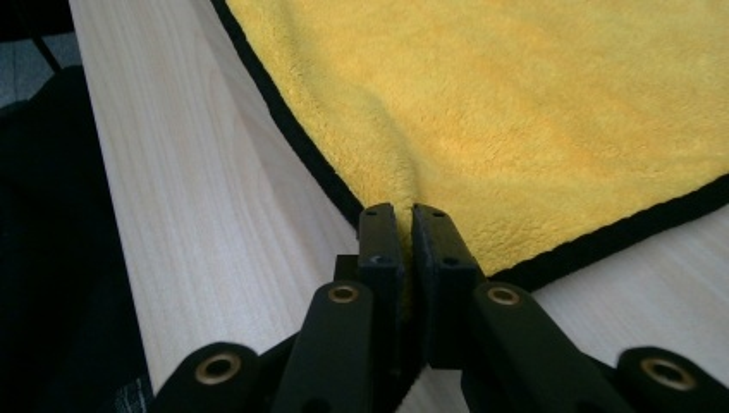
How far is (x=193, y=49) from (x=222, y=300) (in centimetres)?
16.1

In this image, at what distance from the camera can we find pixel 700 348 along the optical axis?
0.412 feet

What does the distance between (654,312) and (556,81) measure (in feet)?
0.363

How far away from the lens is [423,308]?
0.271ft

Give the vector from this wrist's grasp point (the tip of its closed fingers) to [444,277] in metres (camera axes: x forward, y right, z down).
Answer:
(-0.037, 0.007, 0.006)

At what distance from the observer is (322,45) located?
0.679ft

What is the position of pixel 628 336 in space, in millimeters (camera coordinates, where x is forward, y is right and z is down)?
(128, 92, 45)

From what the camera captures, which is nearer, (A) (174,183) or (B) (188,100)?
(A) (174,183)

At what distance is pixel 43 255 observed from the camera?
244mm

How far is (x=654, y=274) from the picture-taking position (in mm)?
139

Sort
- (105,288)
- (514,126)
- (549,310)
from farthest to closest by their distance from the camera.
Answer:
(105,288) > (514,126) > (549,310)

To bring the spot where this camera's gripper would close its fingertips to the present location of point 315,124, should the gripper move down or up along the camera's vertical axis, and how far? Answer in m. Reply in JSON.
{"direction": "up", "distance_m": 0.046}

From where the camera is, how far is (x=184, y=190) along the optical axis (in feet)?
0.558

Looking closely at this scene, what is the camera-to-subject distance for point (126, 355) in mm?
215

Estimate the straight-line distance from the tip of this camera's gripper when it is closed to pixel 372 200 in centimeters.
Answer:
2.9

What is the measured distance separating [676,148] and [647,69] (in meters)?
0.048

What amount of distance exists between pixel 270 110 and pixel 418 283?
0.434 feet

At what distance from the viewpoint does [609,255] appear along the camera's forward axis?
13.4cm

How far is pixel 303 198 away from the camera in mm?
164

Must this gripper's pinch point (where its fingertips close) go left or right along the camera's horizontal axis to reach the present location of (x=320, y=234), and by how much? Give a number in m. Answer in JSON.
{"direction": "left", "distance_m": 0.027}

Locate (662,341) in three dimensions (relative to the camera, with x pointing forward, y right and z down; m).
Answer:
(0.127, 0.103, 0.046)

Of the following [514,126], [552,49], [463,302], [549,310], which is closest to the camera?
[463,302]

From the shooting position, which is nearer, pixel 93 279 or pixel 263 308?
pixel 263 308

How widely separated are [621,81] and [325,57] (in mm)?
149

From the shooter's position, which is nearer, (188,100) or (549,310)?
(549,310)

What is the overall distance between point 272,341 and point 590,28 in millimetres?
221

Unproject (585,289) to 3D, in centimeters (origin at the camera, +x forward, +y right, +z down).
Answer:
(13.5, 8.1, 3.0)
